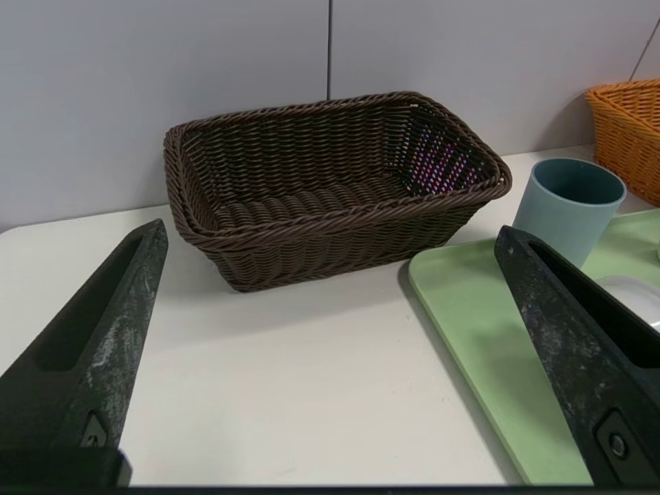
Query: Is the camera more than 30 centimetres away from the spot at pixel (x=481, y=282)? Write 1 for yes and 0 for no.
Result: 1
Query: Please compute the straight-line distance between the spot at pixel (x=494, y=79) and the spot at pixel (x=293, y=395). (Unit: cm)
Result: 43.1 centimetres
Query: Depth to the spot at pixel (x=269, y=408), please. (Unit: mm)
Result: 333 millimetres
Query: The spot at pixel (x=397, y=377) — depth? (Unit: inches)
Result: 14.1 inches
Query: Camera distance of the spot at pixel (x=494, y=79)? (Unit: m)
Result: 0.538 metres
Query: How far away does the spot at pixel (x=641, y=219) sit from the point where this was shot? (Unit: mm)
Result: 506 millimetres
